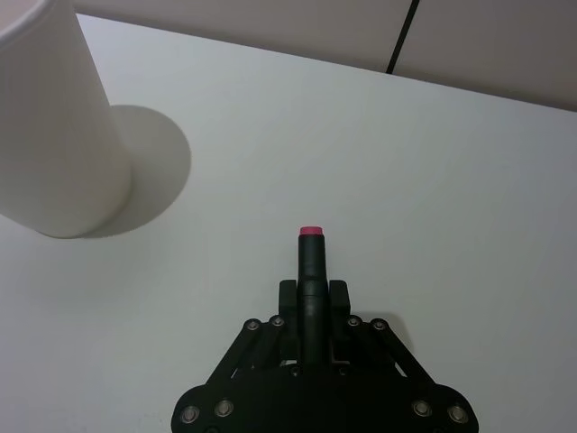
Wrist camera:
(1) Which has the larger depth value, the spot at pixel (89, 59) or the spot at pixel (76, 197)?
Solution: the spot at pixel (76, 197)
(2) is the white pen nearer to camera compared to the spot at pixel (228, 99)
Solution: no white pen in view
